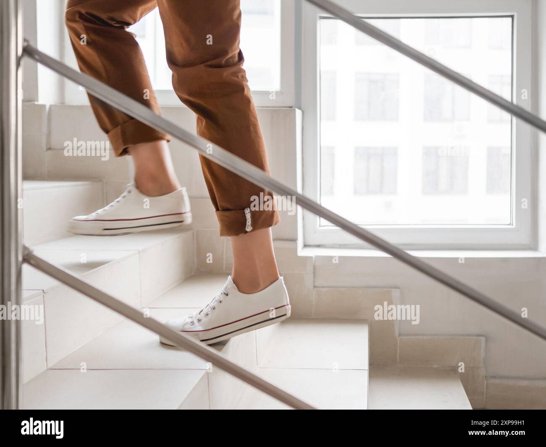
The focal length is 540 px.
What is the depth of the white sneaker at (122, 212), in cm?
112.9
